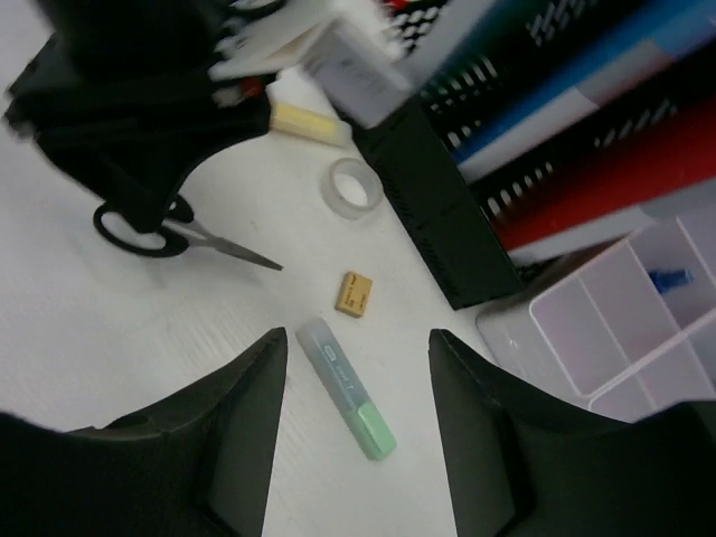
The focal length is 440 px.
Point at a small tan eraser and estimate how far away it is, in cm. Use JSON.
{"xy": [354, 294], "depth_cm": 35.4}
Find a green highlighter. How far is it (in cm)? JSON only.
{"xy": [345, 388], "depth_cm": 32.9}
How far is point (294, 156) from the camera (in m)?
0.373
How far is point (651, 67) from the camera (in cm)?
22.4
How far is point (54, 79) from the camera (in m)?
0.160
